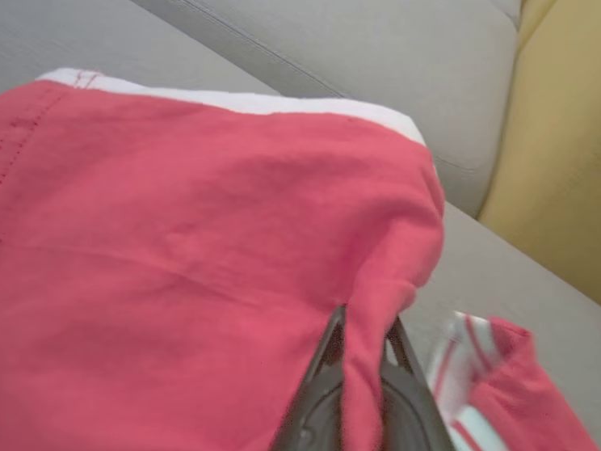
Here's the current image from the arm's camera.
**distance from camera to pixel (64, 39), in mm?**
285mm

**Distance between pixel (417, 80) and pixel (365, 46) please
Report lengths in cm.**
8.1cm

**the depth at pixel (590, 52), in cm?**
48.4cm

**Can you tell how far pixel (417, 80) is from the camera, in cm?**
55.4cm

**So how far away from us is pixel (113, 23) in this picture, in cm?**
33.0cm

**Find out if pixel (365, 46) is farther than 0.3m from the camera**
Yes

